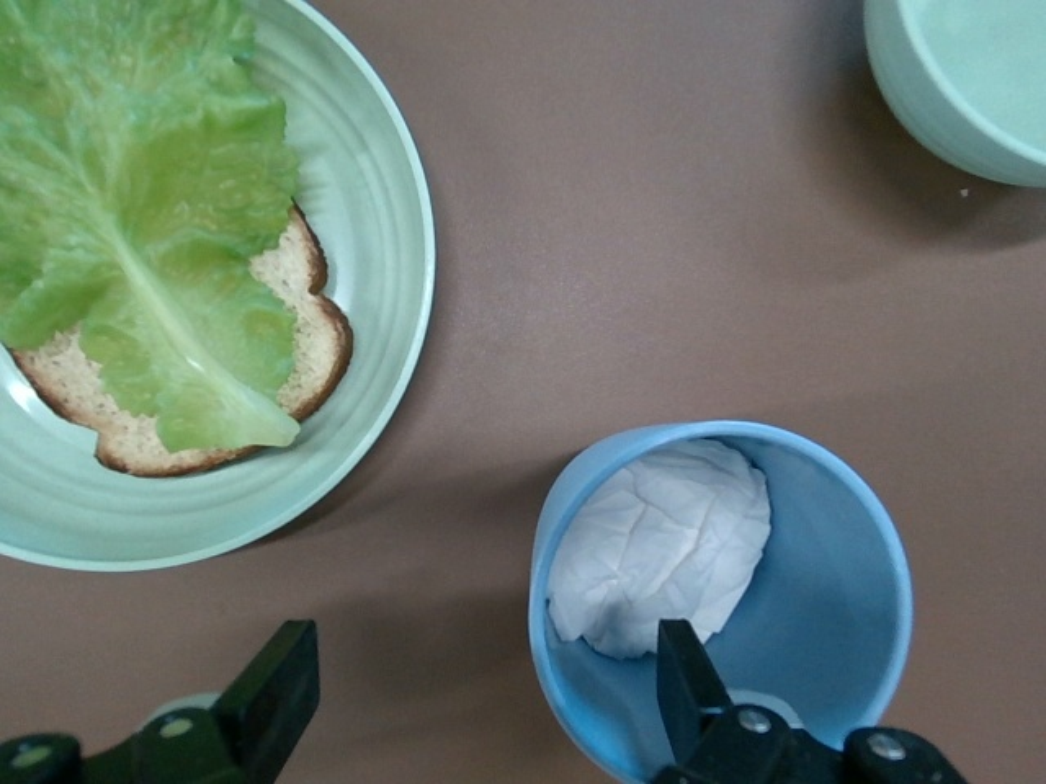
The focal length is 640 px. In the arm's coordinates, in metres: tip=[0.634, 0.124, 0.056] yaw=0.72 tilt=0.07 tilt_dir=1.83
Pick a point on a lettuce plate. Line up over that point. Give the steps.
Lettuce plate: at (384, 244)
Where the gripper would land: (494, 566)
Error right in the image ≈ -0.034 m
Error up in the image ≈ 0.115 m
Image right, in the arm's axes = (cos(yaw), sin(yaw)) = (cos(0.72), sin(0.72)) = (0.752, 0.659)
Image up, in the arm's axes = (-sin(yaw), cos(yaw)) = (-0.659, 0.752)
Move = error right × image right + error up × image up = -0.034 × (0.752, 0.659) + 0.115 × (-0.659, 0.752) = (-0.101, 0.064) m
Goal = tip + move = (0.634, 0.124) + (-0.101, 0.064) = (0.533, 0.188) m
Distance to move = √((-0.101)² + 0.064²) = 0.120 m
Lined up already (within 0.02 m)? 0.120 ≥ 0.02, so no
